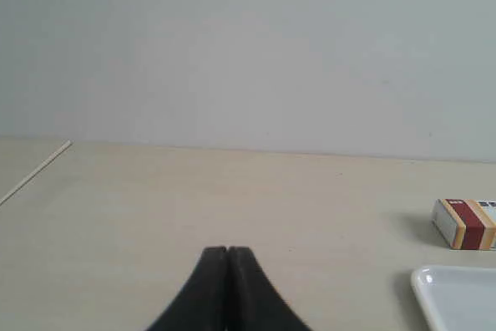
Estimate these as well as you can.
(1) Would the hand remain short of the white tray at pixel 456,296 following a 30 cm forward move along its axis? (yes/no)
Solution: no
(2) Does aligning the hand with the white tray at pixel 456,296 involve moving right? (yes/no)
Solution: yes
